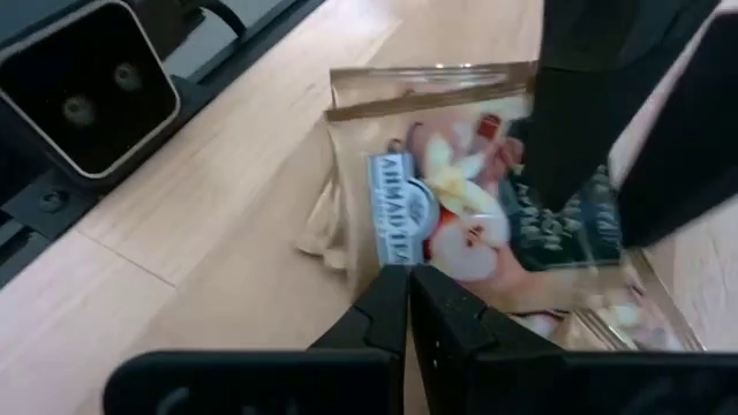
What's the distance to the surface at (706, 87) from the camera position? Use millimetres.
about 97 mm

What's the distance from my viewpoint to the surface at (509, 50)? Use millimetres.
about 189 mm

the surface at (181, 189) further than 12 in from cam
nope

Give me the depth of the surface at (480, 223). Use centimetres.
about 10.6 cm

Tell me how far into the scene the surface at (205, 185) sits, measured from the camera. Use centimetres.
about 13.6 cm

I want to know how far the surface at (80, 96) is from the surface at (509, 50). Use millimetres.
about 180 mm

